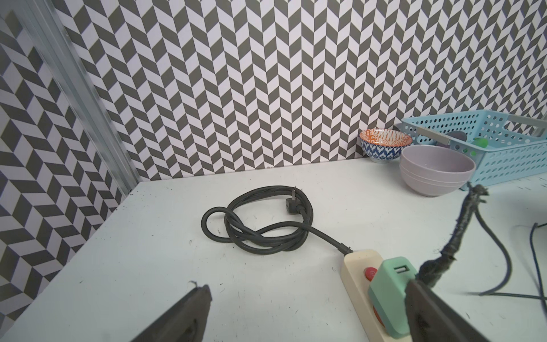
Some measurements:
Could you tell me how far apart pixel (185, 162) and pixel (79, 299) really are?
roughly 30.5 cm
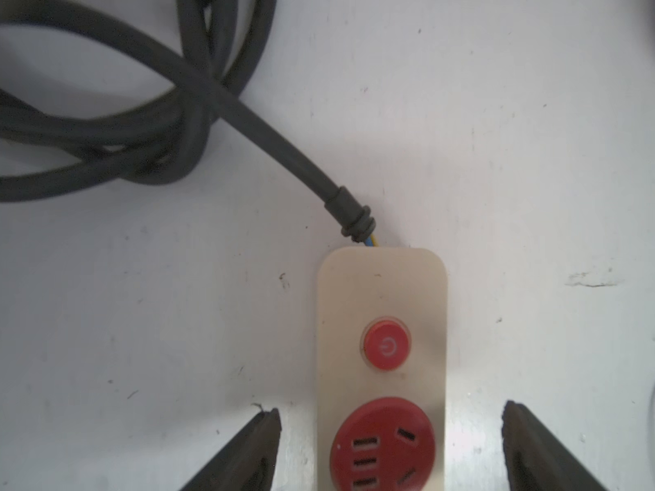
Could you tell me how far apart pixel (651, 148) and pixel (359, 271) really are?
roughly 18.9 cm
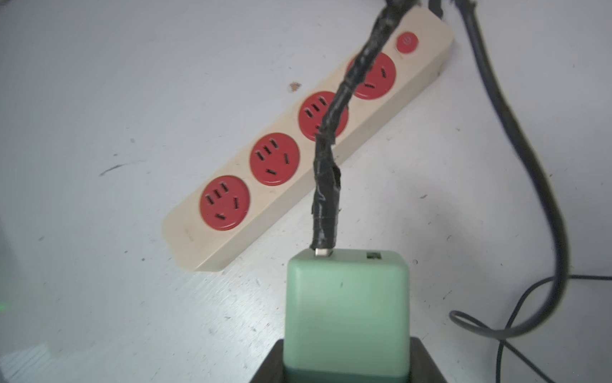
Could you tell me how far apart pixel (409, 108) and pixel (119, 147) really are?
roughly 25.4 cm
